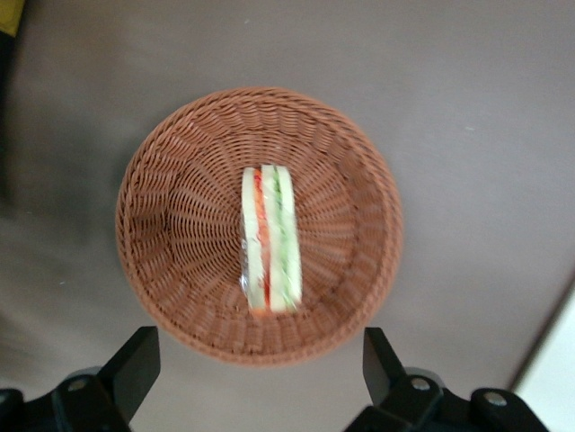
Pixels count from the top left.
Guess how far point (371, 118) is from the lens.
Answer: 38.1 centimeters
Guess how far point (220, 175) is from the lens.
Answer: 38.7 centimeters
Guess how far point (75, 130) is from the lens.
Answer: 39.3 centimeters
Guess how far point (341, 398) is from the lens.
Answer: 45.1 centimeters
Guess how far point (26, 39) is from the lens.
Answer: 37.5 centimeters
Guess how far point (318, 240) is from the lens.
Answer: 39.7 centimeters
